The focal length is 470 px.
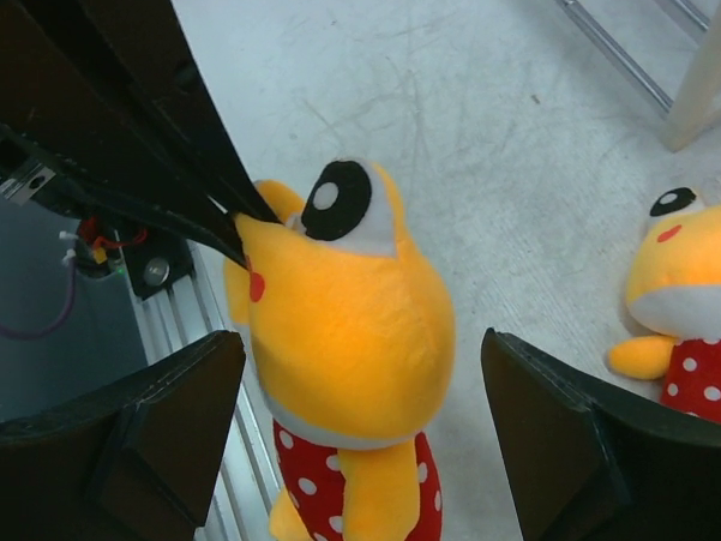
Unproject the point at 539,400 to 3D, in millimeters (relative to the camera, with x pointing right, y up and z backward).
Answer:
(38, -27, -99)

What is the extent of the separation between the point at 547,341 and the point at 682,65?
251mm

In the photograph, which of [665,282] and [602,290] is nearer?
[665,282]

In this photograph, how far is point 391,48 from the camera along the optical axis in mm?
471

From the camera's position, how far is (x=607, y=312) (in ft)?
1.139

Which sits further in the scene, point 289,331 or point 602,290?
point 602,290

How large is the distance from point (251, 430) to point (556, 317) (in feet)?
0.883

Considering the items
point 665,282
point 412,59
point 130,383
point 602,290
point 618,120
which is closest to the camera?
point 130,383

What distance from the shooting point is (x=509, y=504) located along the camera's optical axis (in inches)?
13.12

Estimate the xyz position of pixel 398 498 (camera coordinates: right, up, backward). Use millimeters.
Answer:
(13, -75, -155)

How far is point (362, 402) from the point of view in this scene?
0.445 feet

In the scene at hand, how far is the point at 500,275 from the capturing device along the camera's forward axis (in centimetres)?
37.9

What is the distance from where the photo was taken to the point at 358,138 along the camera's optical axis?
455mm

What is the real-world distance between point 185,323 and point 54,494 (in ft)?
1.369

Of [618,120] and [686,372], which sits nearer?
[686,372]

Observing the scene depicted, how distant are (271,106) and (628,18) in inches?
13.42

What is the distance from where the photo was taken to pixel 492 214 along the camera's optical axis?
39.4 cm

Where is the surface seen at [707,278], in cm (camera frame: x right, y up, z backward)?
(19.6, -0.5, -26.4)

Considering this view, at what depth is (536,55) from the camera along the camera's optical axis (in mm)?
421

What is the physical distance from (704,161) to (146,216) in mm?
394

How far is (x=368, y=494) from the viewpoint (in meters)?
0.153

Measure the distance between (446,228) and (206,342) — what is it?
0.304m

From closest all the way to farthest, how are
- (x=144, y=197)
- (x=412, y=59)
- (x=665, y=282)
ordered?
(x=144, y=197) < (x=665, y=282) < (x=412, y=59)
